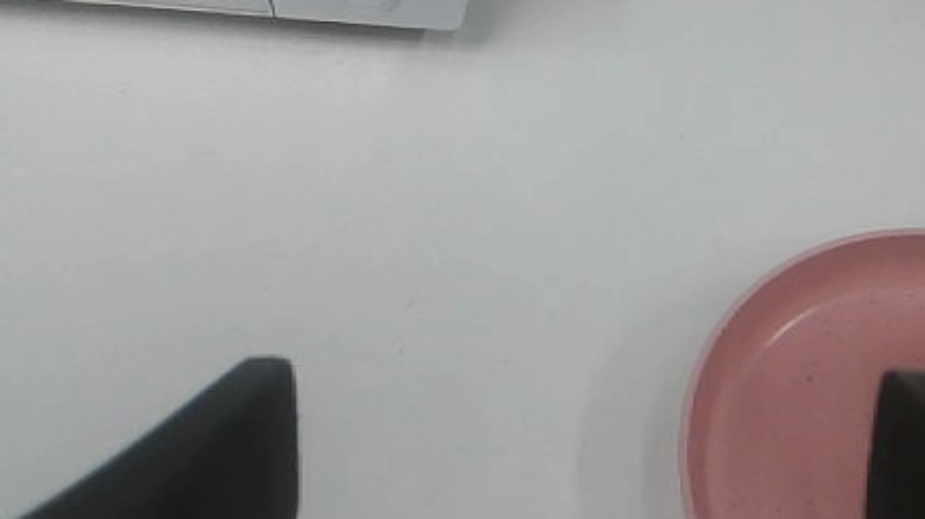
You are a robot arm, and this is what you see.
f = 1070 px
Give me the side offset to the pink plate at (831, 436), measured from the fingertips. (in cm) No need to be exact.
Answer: Right by 9 centimetres
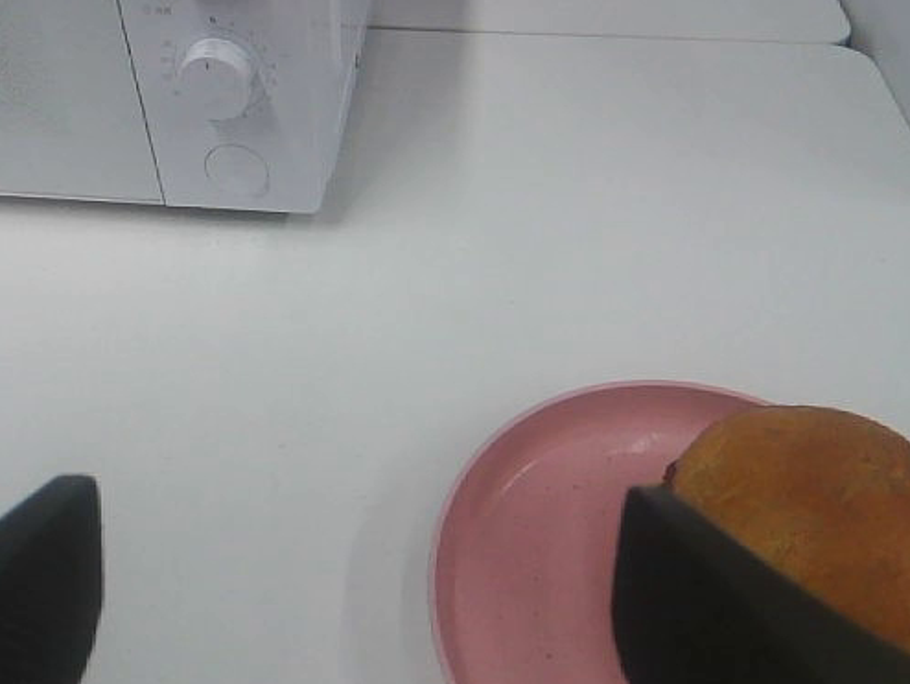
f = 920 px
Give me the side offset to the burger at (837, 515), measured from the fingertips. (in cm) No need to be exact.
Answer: Right by 15 centimetres
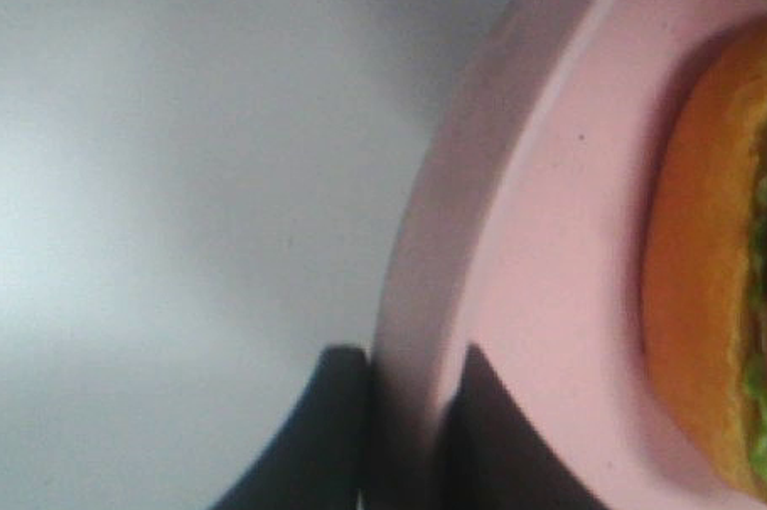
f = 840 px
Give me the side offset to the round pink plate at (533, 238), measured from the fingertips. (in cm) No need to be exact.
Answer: Right by 2 centimetres
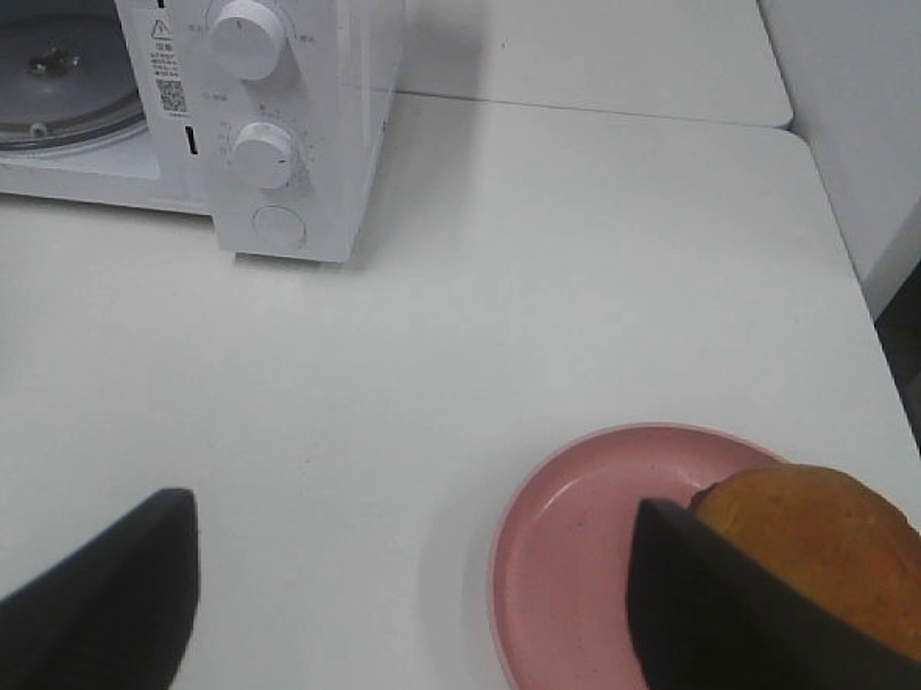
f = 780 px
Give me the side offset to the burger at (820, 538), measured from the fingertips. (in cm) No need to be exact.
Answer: Right by 17 centimetres
